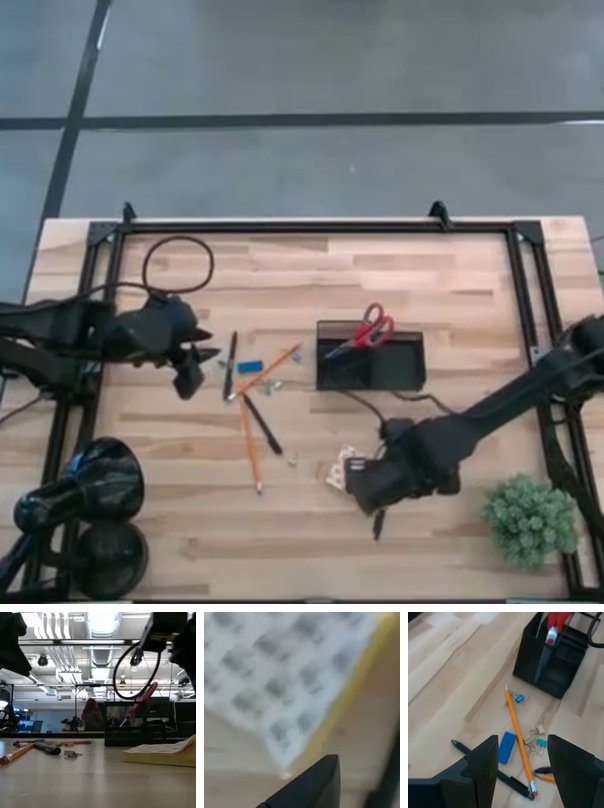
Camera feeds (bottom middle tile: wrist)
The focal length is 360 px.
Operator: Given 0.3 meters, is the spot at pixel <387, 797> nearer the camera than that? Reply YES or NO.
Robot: YES.
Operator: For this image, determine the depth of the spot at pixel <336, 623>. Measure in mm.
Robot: 141 millimeters.
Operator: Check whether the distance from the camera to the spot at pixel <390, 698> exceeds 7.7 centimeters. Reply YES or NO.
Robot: YES.
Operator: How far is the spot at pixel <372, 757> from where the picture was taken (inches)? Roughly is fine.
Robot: 6 inches.
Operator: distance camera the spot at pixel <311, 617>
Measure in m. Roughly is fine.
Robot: 0.14 meters.
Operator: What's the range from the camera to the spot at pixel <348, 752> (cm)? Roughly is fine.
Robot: 16 centimeters.
